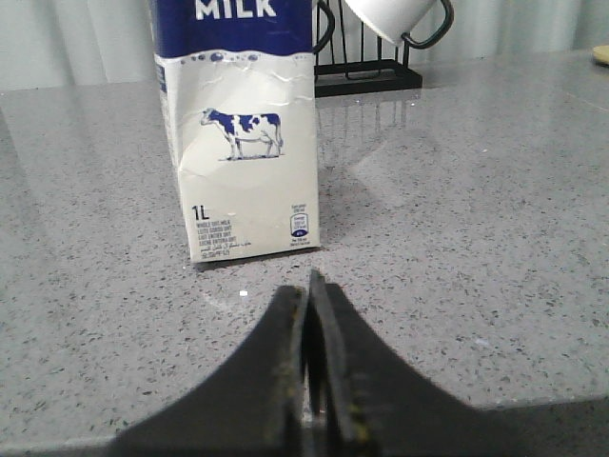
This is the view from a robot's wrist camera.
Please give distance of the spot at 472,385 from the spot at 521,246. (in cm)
11.1 cm
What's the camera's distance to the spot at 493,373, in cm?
18.7 cm
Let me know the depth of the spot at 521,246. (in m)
0.265 m
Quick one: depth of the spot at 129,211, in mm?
333 mm
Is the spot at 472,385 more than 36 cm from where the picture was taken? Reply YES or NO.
NO
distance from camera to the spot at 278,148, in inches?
9.4 in
